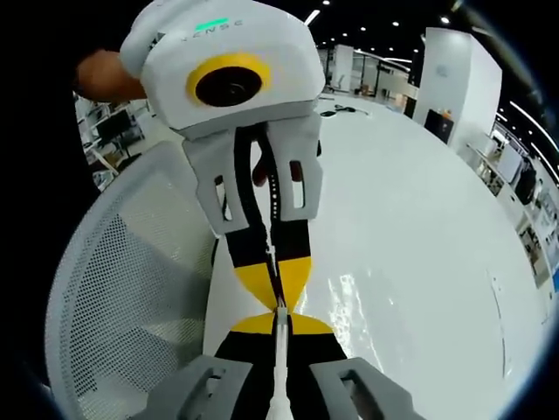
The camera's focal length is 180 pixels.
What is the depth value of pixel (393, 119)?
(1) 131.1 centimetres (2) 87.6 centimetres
2
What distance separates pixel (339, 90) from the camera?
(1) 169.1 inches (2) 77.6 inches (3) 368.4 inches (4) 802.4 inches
1
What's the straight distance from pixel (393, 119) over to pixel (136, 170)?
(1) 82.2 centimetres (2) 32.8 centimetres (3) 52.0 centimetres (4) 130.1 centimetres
4
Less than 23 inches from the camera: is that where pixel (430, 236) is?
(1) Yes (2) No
1
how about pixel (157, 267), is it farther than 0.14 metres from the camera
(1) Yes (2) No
1
